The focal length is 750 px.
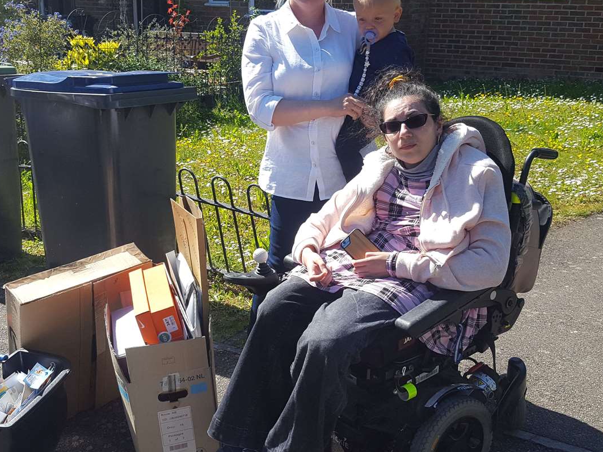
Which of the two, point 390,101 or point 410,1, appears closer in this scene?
point 390,101

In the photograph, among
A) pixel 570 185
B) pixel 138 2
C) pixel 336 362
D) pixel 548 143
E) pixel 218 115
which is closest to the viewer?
pixel 336 362

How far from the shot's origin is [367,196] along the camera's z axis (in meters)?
2.95

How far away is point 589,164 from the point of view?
24.9ft

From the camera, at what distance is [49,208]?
14.2 ft

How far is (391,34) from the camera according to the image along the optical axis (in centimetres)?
322

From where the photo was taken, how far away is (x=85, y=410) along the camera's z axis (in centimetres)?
348

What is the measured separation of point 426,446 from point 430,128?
1.14m

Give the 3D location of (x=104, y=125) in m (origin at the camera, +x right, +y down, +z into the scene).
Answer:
(-1.07, -0.55, 4.05)

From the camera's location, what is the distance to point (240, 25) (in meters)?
13.0

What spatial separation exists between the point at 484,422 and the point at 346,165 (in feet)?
3.94

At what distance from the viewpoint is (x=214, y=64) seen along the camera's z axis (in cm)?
1040

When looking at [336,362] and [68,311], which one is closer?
[336,362]

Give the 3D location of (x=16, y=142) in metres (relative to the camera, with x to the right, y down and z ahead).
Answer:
(-2.00, -0.59, 5.19)

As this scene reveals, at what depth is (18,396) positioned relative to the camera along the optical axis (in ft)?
9.16

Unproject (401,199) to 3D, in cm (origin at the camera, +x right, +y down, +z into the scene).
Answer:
(38, -10, 292)

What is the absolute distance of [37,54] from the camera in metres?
8.89

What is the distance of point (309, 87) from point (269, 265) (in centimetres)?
82

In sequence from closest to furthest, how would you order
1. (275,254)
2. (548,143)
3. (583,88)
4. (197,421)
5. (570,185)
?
(197,421) → (275,254) → (570,185) → (548,143) → (583,88)

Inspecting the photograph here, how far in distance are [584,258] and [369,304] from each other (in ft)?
10.7

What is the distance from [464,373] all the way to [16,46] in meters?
7.57

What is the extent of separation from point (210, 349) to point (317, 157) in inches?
37.2

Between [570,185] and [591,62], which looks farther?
[591,62]
